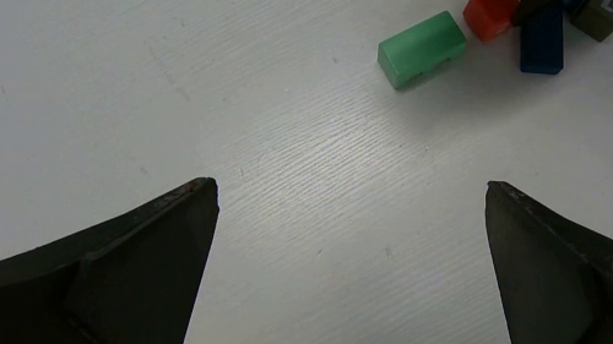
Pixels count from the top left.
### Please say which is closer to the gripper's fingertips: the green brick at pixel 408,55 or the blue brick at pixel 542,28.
The green brick.

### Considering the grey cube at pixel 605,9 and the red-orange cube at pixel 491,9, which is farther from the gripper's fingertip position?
The grey cube.

